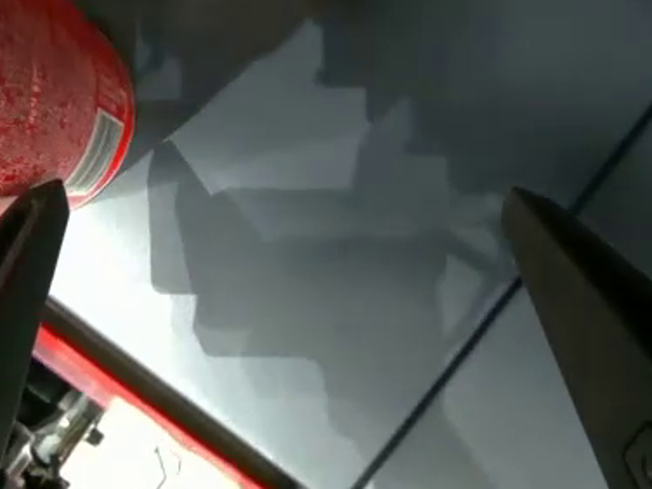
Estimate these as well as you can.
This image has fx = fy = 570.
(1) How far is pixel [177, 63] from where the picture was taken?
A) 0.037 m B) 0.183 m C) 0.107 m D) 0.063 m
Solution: B) 0.183 m
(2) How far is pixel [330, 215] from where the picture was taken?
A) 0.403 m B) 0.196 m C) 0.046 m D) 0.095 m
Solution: B) 0.196 m
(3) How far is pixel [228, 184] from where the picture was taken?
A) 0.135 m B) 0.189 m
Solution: B) 0.189 m
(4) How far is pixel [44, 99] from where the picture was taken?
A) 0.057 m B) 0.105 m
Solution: B) 0.105 m
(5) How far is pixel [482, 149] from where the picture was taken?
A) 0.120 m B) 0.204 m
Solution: B) 0.204 m
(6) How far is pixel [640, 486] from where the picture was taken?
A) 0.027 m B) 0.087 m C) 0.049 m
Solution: B) 0.087 m
